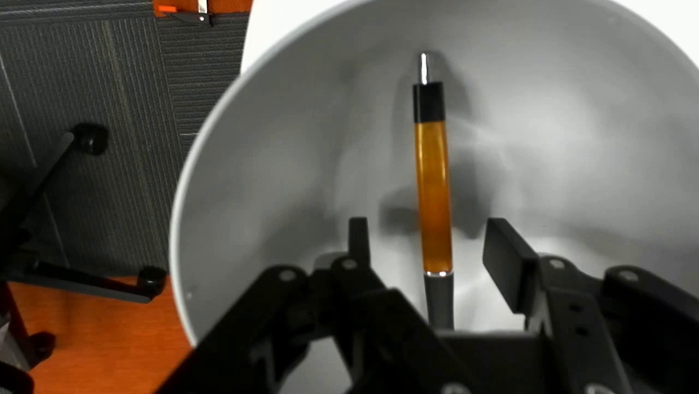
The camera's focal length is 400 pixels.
what's the real distance the spot at pixel (360, 162) to the slim pen near (434, 197)
=> 3.7 cm.
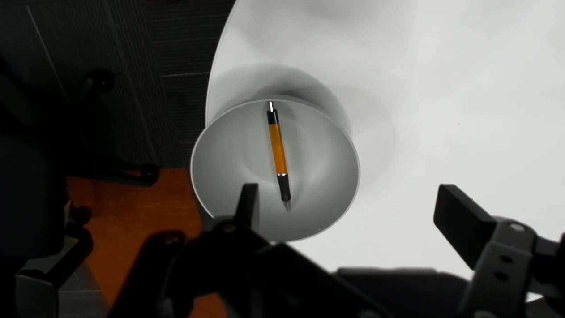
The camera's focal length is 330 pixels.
what's the real distance the grey bowl near (324, 189) to the white counter near (434, 109)
=> 15.0 cm.
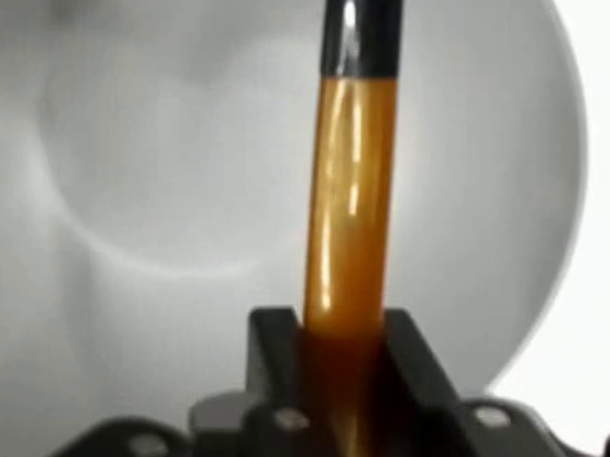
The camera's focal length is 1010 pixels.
what's the real distance the spot at pixel (135, 77) to the pen near (353, 165)
=> 13.9 cm.
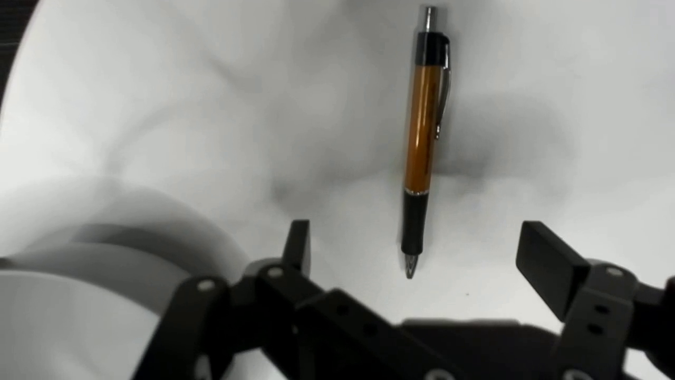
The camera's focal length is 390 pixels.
what's the real distance the spot at pixel (169, 99) to the orange pen near (421, 126)
=> 12.6 cm.
